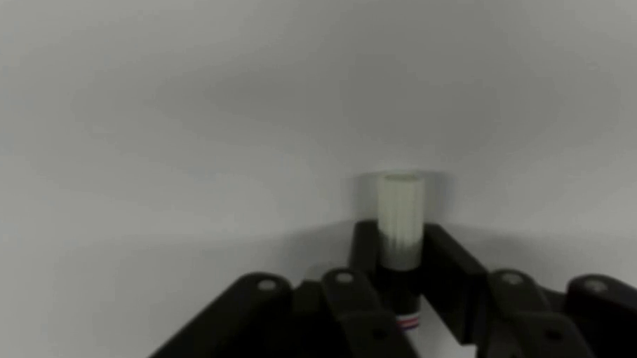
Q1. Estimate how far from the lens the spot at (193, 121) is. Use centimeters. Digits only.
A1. 16.2

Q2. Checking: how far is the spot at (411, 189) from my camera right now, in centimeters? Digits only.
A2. 15.6

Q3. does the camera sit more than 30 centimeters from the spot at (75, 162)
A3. no

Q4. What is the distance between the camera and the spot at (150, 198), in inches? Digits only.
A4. 6.7

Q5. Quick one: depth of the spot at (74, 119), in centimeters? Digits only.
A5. 16.3

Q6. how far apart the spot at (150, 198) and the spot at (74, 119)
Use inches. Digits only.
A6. 1.3

